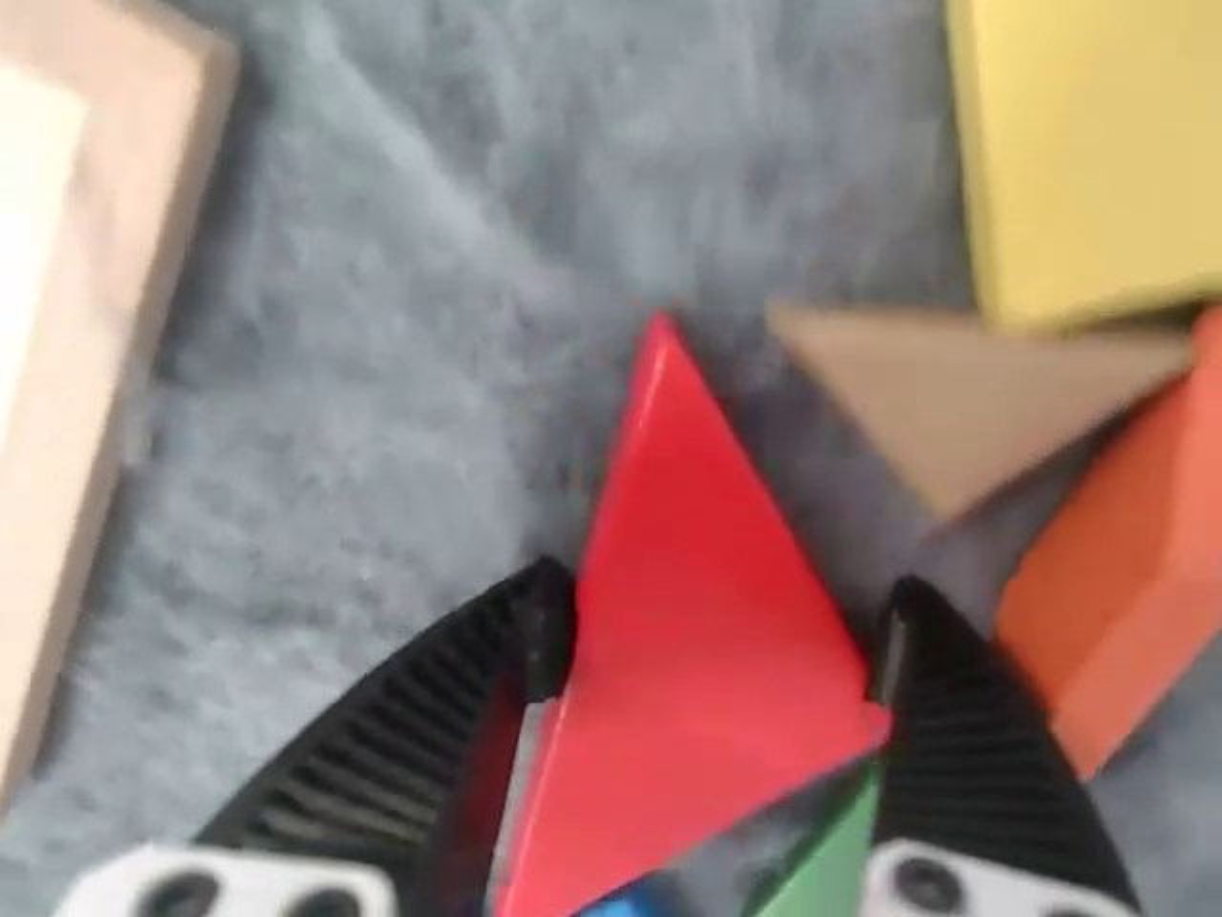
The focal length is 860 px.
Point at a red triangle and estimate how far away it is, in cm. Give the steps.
Location: (697, 707)
Edge pixels: (578, 616), (867, 689)
Span in the image = sqrt((867 - 578)^2 + (689 - 616)^2) = 298 px
Physical span ≈ 4.1 cm
Depth = focal length * physical span / span in the image = 860 * 4.1 / 298 = 11.8 cm
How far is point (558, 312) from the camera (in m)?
0.10
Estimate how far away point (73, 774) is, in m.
0.14
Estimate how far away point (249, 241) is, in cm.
10.0
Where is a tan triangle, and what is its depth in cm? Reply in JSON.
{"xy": [953, 392], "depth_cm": 9.9}
